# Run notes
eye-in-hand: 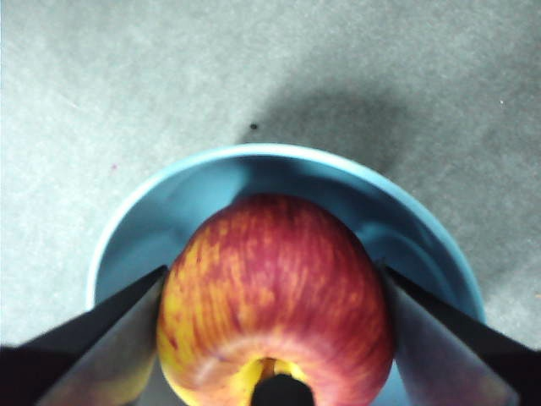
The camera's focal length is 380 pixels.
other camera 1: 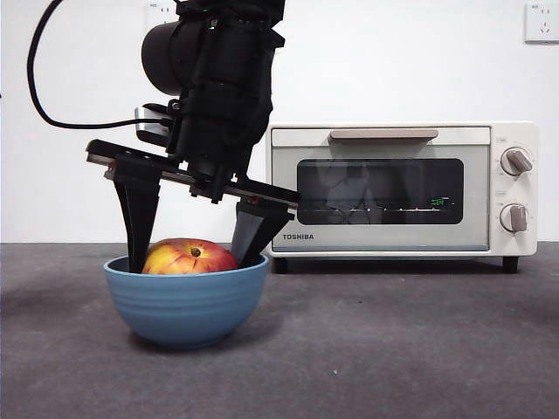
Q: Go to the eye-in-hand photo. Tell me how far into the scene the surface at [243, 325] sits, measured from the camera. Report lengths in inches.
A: 3.7 in.
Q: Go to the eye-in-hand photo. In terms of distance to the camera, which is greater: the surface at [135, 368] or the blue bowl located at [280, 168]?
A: The blue bowl located at [280, 168].
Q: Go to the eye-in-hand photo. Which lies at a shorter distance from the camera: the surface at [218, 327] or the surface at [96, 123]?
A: The surface at [218, 327].
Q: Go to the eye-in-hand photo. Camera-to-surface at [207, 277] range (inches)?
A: 3.9 in.
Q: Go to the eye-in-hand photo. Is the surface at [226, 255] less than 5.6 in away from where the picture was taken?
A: Yes.
